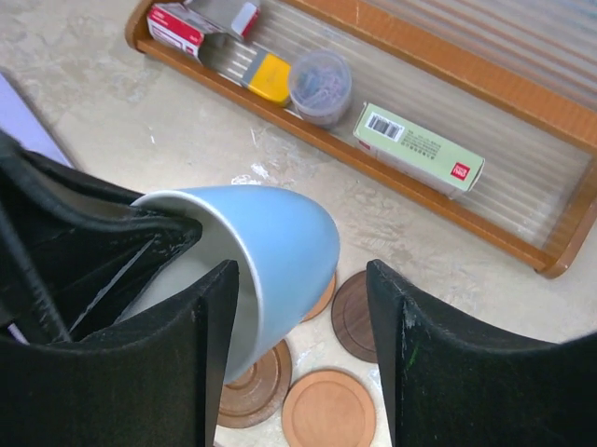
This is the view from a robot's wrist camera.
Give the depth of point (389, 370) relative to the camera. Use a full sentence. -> From where the picture was taken, point (389, 370) is about 4.4 inches away.
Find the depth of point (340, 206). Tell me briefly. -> Measured from the camera, point (340, 206) is 14.8 inches away.
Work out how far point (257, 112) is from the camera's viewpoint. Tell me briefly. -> The range from the camera to point (257, 112) is 14.8 inches.
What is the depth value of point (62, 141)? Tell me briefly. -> The camera depth at point (62, 141) is 16.4 inches.
